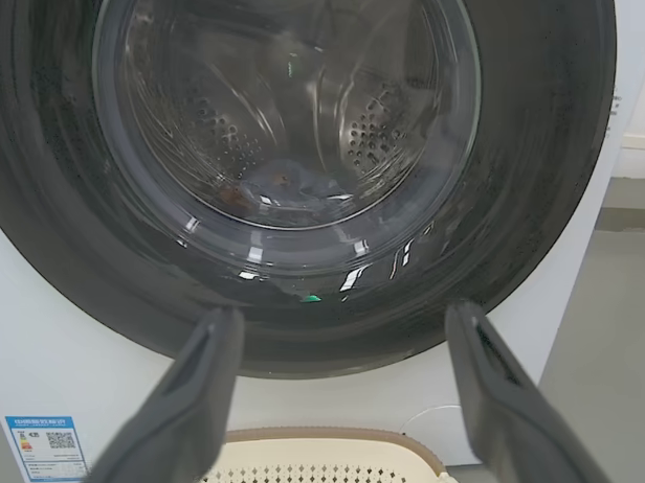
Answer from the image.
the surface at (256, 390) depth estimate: 51.9 cm
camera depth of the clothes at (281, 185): 43.5 cm
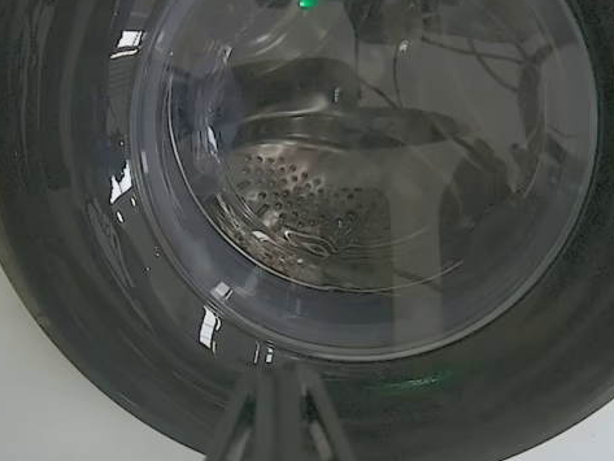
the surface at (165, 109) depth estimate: 39.9 cm
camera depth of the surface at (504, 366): 40.4 cm
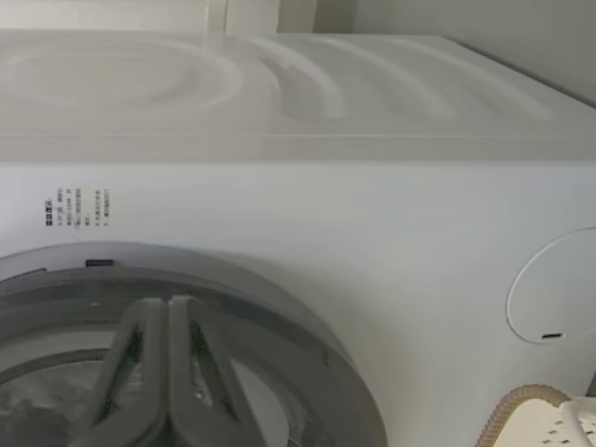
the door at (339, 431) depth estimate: 50.5 cm
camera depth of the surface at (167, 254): 42.9 cm
